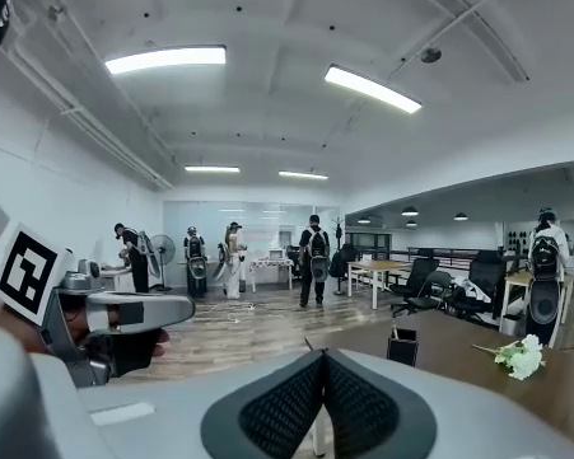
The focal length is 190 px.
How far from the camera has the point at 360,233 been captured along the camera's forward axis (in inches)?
244.82

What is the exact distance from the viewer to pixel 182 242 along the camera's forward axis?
5.417 metres

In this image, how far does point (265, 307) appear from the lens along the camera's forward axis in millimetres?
3521

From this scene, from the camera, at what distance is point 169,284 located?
518.8 cm

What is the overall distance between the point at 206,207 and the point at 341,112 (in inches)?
167.93

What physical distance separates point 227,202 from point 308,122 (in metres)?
3.100

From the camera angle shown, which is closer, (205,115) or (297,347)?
(297,347)

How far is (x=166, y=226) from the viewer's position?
212.65 inches

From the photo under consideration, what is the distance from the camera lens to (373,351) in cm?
60.1

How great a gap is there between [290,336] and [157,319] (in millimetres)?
2478

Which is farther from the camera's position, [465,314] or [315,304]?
[315,304]

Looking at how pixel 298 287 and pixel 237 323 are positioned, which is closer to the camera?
pixel 237 323

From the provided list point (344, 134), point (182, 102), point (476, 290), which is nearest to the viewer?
point (476, 290)

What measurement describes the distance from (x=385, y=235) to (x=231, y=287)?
16.989 ft

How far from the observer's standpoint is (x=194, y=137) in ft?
15.444

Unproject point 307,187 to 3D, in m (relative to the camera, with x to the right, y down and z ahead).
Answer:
(0.606, -1.311, 5.982)

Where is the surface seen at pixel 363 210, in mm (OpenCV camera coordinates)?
(2141, -585, 5209)

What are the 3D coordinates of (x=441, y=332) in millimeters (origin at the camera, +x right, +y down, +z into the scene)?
(711, 476, 639)

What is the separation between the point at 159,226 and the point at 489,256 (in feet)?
24.412

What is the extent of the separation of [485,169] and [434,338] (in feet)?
9.487

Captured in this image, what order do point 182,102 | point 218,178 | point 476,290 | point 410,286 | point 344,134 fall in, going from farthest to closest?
point 218,178
point 344,134
point 182,102
point 410,286
point 476,290

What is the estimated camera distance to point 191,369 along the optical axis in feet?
5.227

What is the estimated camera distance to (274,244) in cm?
571.6
